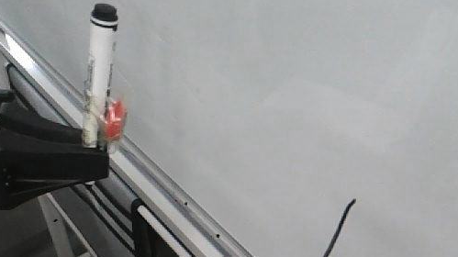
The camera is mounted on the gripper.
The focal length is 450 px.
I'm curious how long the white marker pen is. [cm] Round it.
9 cm

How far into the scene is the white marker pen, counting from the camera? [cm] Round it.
26 cm

